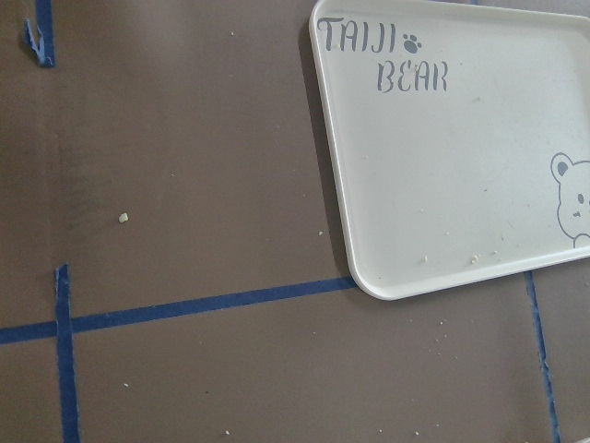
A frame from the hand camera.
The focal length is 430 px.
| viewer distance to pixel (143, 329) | 28.6 centimeters |
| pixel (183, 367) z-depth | 29.1 centimeters |
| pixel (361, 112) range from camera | 36.9 centimeters |
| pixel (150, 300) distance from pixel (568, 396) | 39.7 centimeters |
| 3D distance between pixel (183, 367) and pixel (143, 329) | 3.8 centimeters |
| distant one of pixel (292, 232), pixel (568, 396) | pixel (568, 396) |
